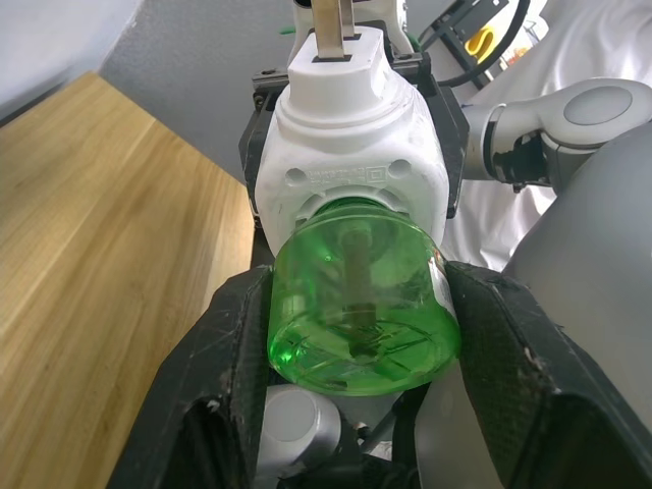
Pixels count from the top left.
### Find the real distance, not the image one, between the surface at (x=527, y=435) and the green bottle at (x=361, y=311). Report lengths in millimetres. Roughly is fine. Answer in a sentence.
I'd say 34 mm.

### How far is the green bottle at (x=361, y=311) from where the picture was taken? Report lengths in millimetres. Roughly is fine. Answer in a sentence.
The camera is 78 mm from the green bottle at (x=361, y=311).

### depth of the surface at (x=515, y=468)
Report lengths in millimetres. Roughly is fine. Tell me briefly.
66 mm.

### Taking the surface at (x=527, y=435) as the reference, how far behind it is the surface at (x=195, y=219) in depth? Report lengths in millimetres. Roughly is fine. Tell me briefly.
428 mm more distance.

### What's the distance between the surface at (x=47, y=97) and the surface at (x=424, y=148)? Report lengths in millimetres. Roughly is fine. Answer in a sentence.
My estimate is 536 mm.

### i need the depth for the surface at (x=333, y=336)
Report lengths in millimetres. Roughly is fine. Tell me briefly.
Estimated at 82 mm.

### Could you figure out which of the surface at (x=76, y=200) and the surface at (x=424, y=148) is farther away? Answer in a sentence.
I'd go with the surface at (x=76, y=200).

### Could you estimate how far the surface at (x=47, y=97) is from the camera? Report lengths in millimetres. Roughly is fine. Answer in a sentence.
The camera is 475 mm from the surface at (x=47, y=97).

